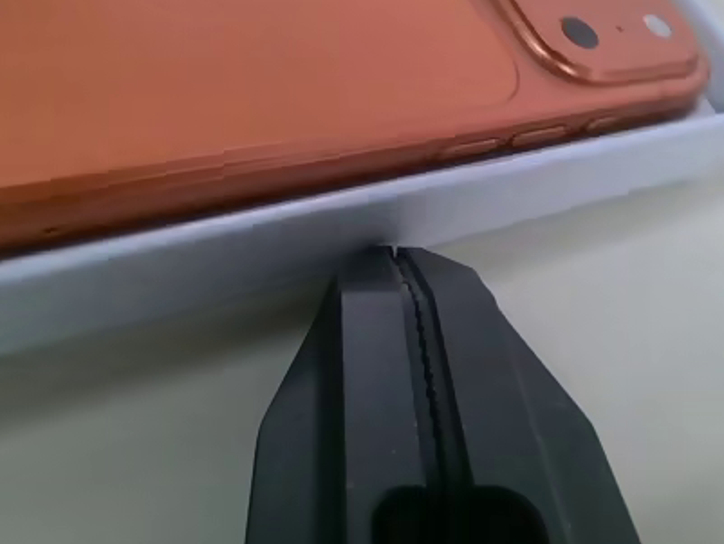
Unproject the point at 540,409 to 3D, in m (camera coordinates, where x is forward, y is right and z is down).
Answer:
(0.066, 0.016, 0.012)

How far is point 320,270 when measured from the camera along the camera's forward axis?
0.096m

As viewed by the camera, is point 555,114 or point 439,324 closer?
point 439,324

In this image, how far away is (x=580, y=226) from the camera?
0.121 meters

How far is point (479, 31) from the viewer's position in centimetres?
10.9

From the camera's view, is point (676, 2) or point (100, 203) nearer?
point (100, 203)

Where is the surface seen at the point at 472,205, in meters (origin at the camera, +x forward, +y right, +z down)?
(0.101, 0.016, -0.010)

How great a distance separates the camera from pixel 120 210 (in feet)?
0.246

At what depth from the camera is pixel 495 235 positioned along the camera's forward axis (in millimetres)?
113

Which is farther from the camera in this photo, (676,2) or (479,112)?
(676,2)

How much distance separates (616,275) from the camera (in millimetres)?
121

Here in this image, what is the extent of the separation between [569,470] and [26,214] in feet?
0.185

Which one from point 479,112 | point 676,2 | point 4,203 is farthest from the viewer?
point 676,2

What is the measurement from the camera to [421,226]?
99 millimetres

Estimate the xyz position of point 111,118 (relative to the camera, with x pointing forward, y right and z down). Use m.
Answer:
(0.077, -0.028, -0.017)

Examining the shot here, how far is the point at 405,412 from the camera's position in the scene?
6.4 centimetres

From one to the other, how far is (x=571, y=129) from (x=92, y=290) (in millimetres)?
74

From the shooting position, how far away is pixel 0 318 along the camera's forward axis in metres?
0.076

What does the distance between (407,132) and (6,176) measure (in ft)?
0.153

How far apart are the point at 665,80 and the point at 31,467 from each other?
111 mm

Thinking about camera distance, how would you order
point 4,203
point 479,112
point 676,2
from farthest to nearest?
1. point 676,2
2. point 479,112
3. point 4,203

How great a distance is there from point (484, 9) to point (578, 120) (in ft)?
0.079

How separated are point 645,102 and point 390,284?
6.4cm
